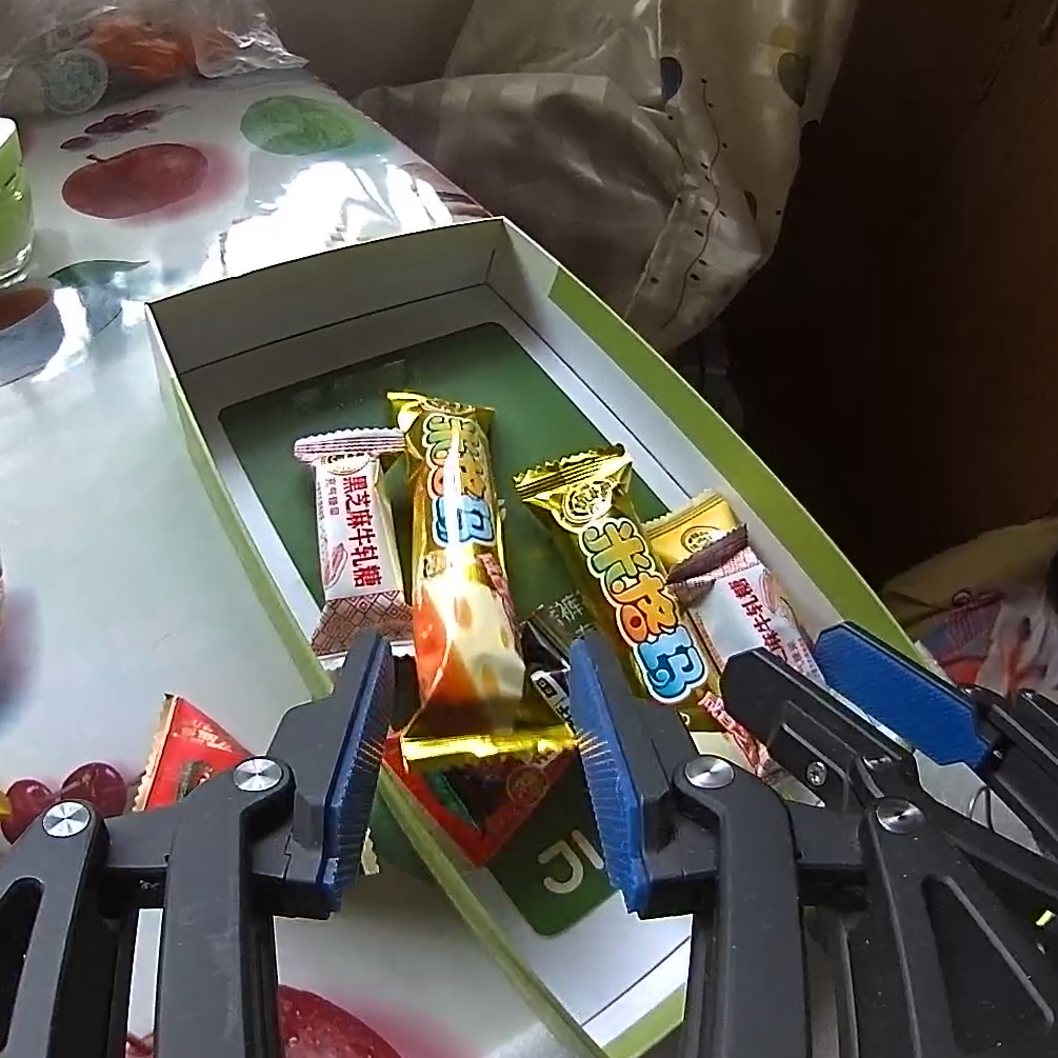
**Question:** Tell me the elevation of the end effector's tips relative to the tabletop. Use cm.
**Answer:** 4.5 cm

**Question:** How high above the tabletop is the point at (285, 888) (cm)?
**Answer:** 8.5 cm

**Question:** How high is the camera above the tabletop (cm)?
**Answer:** 16.9 cm

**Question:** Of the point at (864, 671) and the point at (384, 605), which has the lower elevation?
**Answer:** the point at (384, 605)

